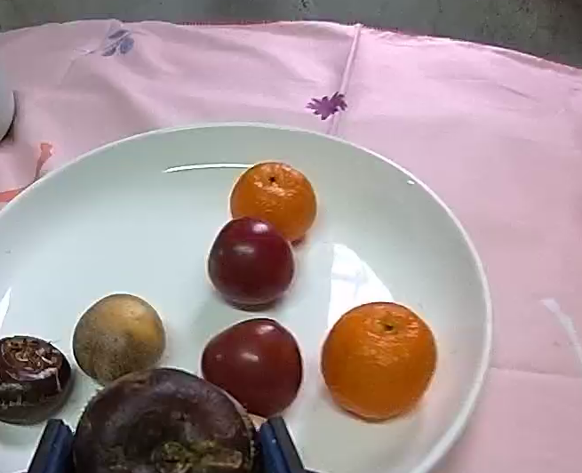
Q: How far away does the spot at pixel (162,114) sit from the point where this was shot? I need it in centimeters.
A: approximately 38.1 centimetres
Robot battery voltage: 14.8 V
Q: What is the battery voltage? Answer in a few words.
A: 14.8 V
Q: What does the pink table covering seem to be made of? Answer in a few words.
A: Fabric
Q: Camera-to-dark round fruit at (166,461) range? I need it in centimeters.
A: approximately 9.7 centimetres
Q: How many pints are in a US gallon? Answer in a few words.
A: 8 pints
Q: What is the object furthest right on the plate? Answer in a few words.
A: An orange citrus fruit
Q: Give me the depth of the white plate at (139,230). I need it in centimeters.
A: approximately 29.6 centimetres
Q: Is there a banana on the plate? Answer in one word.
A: No
